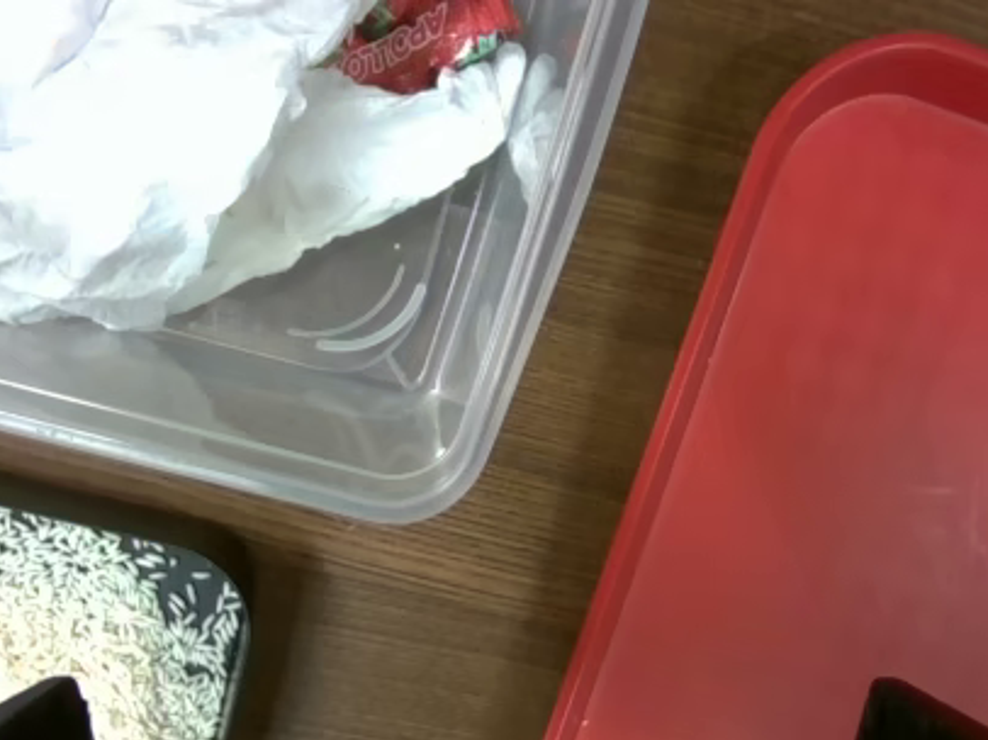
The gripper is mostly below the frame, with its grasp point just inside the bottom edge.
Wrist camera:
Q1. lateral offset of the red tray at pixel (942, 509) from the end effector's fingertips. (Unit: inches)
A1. Right by 6.3 in

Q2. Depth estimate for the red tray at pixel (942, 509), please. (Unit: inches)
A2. 10.7 in

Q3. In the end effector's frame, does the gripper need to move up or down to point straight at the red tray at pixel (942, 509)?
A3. Down

